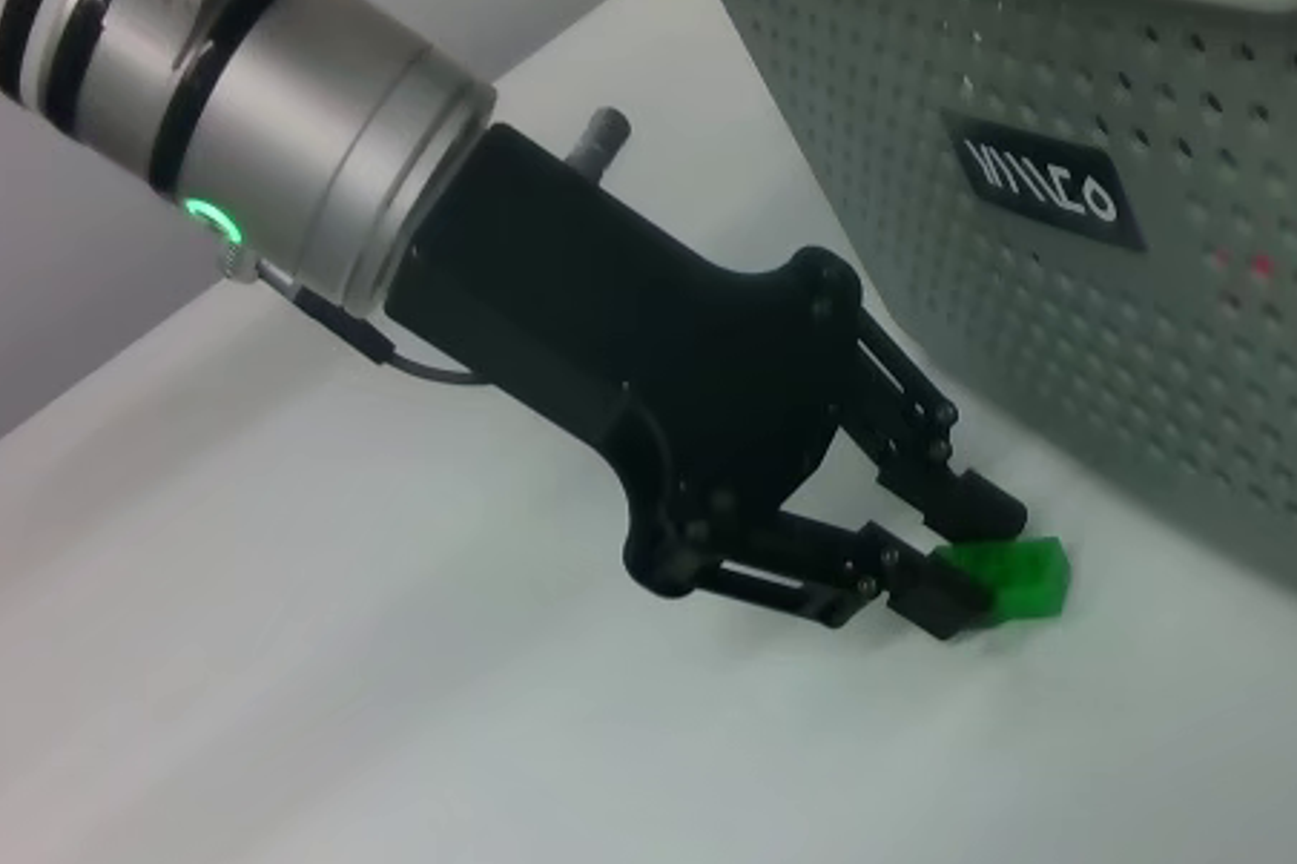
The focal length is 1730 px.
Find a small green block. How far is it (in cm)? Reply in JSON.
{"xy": [1025, 569], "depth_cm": 38.6}
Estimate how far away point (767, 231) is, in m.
0.56
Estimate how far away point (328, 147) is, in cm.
31.1
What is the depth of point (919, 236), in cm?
39.8
